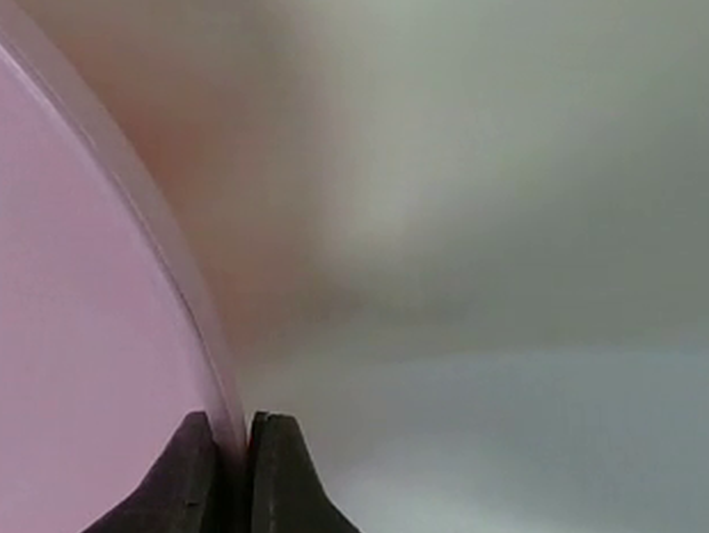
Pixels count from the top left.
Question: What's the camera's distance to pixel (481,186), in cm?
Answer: Pixel (481,186) sits about 14.7 centimeters away.

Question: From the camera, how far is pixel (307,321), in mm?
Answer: I'd say 166 millimeters.

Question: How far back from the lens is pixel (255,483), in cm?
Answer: It's roughly 11.0 centimeters from the lens.

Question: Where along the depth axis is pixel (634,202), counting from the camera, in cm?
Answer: Approximately 14.3 centimeters.

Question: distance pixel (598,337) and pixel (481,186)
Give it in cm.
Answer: approx 3.3 centimeters

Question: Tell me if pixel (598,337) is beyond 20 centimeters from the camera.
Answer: No.

